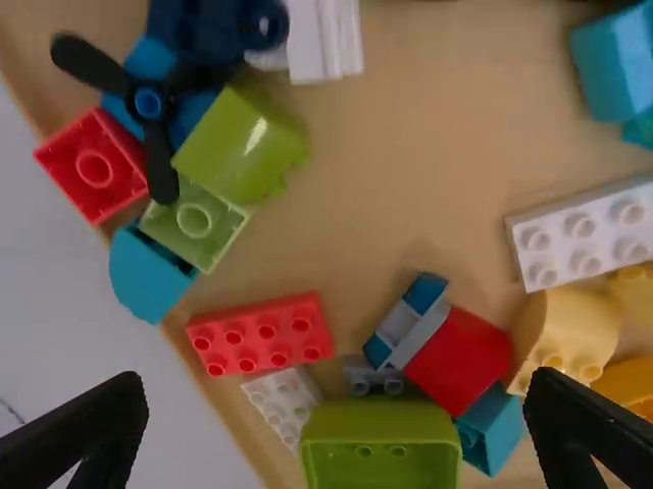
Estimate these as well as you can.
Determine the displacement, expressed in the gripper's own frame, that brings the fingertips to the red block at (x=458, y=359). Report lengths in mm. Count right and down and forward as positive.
50, 40, 57
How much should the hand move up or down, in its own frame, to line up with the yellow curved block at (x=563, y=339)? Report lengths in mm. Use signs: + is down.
33
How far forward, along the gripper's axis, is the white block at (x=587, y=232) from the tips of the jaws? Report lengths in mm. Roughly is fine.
71
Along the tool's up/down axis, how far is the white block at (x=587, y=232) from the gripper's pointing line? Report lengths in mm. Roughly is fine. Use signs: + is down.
-10
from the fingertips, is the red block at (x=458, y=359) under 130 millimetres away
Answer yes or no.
yes
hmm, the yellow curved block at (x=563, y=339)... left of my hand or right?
right
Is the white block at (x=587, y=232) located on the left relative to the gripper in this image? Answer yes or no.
no
